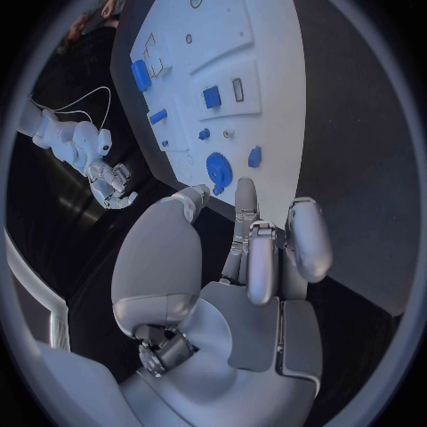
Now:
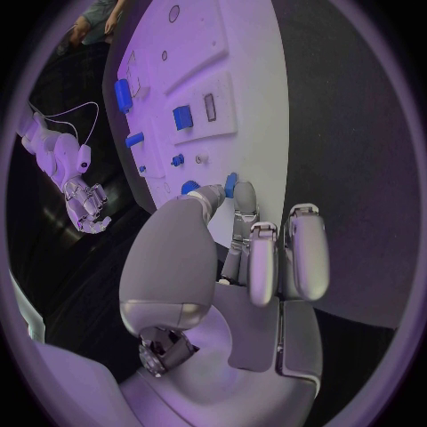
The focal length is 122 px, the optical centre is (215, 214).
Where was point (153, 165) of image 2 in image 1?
[176, 139]
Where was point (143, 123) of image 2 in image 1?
[165, 100]
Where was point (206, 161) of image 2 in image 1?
[232, 136]
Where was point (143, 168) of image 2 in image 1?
[166, 143]
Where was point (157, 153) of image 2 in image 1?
[181, 128]
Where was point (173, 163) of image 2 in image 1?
[200, 137]
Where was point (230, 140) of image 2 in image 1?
[255, 119]
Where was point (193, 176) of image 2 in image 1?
[218, 149]
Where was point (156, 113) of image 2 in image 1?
[179, 91]
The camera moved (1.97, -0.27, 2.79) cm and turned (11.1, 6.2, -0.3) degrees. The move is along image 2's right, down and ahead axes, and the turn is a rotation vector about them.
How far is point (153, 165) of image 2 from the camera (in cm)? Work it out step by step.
Match in image 1: (176, 139)
Lens distortion: too large to triangulate
Estimated depth ≈ 24.6 cm
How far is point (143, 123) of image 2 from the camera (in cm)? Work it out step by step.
Match in image 1: (165, 100)
Lens distortion: too large to triangulate
Estimated depth ≈ 20.6 cm
